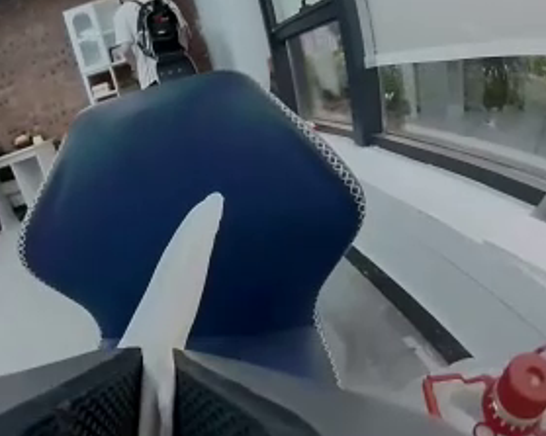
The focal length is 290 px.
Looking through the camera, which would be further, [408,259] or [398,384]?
[408,259]

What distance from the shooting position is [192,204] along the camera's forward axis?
1.231ft

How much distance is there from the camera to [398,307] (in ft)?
3.59

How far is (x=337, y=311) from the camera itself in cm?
118.3

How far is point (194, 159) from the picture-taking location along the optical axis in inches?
14.52

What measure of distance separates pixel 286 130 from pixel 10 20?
3.68 metres

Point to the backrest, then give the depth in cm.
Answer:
[204, 169], 37.0 cm

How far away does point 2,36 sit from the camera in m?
1.95

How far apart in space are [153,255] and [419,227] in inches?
31.38

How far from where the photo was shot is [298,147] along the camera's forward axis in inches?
14.60

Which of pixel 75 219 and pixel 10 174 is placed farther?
pixel 10 174

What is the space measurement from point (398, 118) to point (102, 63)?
8.622 ft

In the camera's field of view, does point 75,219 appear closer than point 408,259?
Yes

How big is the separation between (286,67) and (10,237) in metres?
2.89

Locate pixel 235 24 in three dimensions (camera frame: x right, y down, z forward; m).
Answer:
(-0.183, -1.411, 1.965)

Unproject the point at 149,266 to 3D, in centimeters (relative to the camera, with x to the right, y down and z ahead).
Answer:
(-16.8, 7.1, 39.0)

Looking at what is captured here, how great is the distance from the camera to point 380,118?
148.0cm

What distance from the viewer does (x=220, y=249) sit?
39.7cm
